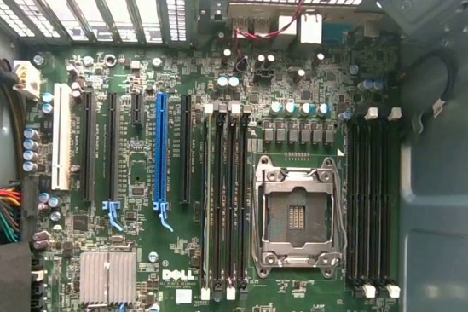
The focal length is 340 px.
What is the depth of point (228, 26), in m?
0.282
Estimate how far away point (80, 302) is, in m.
0.276
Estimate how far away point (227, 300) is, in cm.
28.7
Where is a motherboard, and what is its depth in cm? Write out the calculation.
Position in the image: (216, 181)
Opposite edges: (36, 201), (396, 203)
Span in pixels = sqrt((396 - 36)**2 + (203 - 201)**2) = 360 px
Physical span ~ 30.9 cm
Depth = focal length * physical span / span in pixels = 340 * 30.9 / 360 = 29.2 cm
